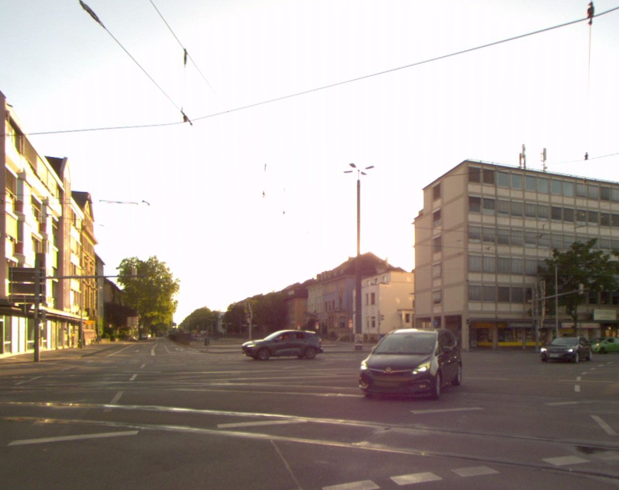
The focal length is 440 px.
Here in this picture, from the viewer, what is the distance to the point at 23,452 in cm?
606

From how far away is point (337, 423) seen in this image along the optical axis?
7.28 m

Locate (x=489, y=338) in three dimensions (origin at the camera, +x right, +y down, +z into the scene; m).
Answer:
(20.02, 10.11, 45.48)

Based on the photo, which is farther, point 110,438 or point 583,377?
point 583,377

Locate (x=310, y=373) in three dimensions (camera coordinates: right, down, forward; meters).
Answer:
(0.11, 5.13, 16.98)

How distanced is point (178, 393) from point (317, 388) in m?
3.80

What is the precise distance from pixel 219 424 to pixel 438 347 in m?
5.71

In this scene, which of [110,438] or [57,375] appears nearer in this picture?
[110,438]

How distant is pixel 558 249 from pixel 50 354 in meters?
47.8

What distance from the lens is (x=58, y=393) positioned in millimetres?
11883

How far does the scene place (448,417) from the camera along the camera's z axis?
7.30 meters

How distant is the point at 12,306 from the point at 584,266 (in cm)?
4901

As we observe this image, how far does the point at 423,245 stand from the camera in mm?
54345

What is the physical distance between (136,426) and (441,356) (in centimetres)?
702

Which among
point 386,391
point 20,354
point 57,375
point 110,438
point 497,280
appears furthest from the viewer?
point 497,280

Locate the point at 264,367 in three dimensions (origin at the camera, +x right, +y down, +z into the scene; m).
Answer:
(-1.98, 5.57, 19.52)

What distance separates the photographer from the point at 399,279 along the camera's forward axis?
6880 cm

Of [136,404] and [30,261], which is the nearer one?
[136,404]

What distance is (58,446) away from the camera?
20.8ft

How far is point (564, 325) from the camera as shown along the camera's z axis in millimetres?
43768

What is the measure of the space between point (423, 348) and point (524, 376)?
558 cm

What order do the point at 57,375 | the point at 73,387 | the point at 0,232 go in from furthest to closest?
the point at 0,232
the point at 57,375
the point at 73,387

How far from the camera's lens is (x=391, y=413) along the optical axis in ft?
25.3
